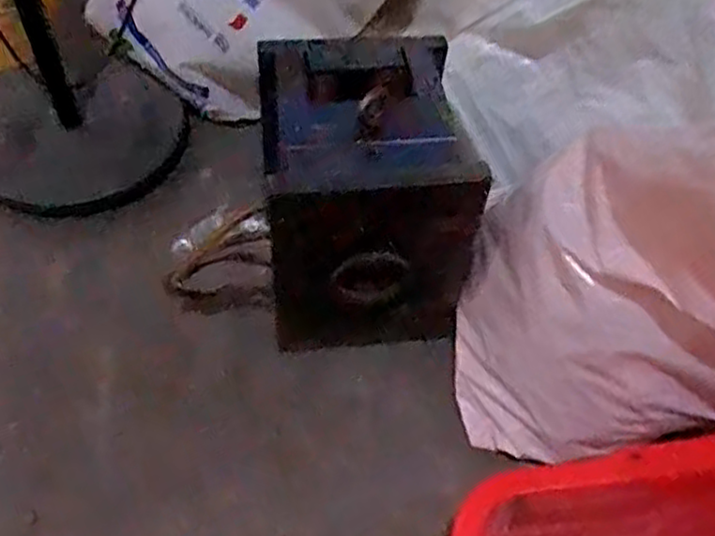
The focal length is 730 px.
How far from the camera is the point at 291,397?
3.314ft

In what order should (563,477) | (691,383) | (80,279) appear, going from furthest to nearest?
(80,279), (691,383), (563,477)

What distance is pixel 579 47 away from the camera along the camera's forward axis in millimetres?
1030

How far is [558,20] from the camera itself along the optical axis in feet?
3.320

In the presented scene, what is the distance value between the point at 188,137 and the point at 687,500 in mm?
873

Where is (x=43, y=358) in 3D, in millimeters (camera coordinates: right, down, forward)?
(-438, 126, 1012)

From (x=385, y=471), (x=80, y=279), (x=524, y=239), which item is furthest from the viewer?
(x=80, y=279)

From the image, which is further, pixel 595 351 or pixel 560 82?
pixel 560 82

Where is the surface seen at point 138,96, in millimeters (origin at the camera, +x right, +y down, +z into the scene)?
(-350, -274, 1158)

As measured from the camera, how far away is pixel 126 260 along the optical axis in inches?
42.24

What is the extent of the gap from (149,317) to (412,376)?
1.257 feet

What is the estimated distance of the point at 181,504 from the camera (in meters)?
0.980

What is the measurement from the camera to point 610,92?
1.058 meters

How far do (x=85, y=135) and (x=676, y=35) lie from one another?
0.925 meters

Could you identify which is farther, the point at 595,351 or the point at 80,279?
the point at 80,279

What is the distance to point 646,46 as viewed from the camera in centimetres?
101.1

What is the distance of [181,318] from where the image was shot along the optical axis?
3.389 ft

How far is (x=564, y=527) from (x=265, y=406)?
0.462m

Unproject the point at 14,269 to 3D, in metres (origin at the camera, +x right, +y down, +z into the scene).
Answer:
(-0.499, 0.003, 1.054)

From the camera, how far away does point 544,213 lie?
82.6cm

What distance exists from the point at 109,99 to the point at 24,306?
36.3cm

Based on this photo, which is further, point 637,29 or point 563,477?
point 637,29

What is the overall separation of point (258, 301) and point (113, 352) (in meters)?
0.219
